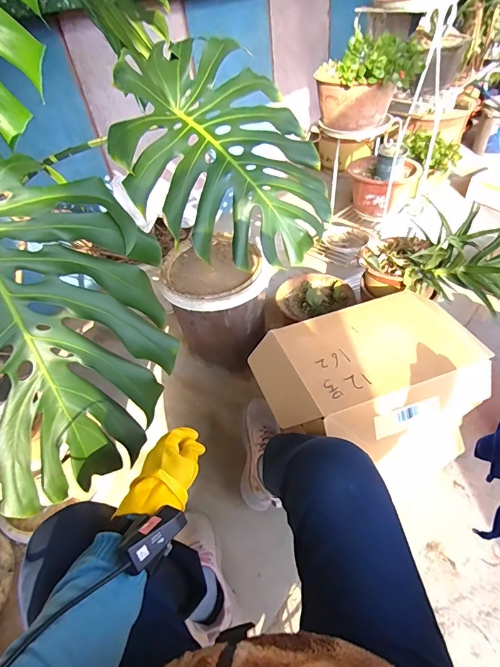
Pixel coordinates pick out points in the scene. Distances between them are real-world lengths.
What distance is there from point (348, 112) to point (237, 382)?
864 mm

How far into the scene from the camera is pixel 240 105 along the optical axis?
2.393 ft

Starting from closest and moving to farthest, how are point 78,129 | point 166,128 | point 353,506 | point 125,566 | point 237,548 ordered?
point 125,566 < point 353,506 < point 166,128 < point 237,548 < point 78,129

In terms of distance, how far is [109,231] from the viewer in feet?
1.911

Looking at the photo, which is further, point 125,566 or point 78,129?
point 78,129

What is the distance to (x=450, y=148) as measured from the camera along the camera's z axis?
158.3 centimetres

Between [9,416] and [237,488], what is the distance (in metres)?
0.536

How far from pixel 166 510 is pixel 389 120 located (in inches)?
49.77

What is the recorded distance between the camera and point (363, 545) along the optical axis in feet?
1.387

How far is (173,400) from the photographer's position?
3.695 ft

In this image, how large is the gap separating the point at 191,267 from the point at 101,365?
0.540 metres

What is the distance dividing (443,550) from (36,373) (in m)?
0.851

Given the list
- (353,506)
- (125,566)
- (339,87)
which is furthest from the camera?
(339,87)

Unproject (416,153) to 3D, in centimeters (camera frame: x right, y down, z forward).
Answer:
(70.3, -76.2, 160.6)

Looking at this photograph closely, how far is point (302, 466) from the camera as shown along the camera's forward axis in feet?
1.734

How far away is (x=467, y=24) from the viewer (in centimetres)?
198.5

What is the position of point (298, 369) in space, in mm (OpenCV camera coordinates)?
(94, 70, 738)

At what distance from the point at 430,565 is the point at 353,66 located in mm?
1224

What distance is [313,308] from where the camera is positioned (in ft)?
3.663

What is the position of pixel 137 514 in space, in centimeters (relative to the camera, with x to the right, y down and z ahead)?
(-12.7, 20.5, 42.8)

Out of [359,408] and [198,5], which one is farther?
[198,5]

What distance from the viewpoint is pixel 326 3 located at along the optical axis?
70.38 inches

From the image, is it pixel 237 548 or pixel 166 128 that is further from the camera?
pixel 237 548
